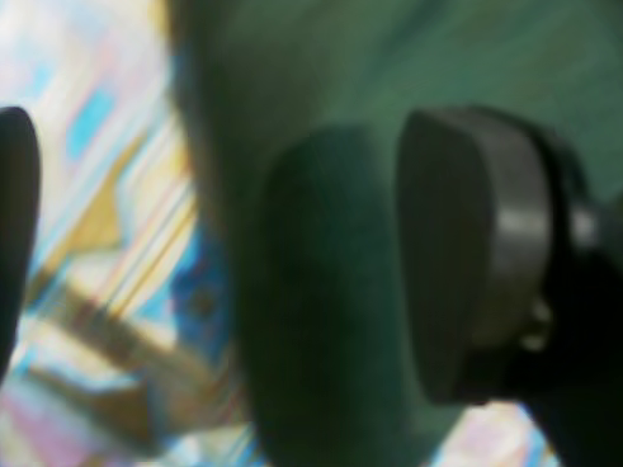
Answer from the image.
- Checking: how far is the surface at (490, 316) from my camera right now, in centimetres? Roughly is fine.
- 9 centimetres
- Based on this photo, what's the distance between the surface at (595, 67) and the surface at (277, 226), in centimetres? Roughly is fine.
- 10 centimetres
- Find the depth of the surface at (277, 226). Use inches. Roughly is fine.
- 7 inches
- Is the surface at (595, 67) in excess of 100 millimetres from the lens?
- Yes
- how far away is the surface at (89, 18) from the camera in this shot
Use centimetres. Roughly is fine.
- 16 centimetres
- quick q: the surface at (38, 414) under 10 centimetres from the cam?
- No
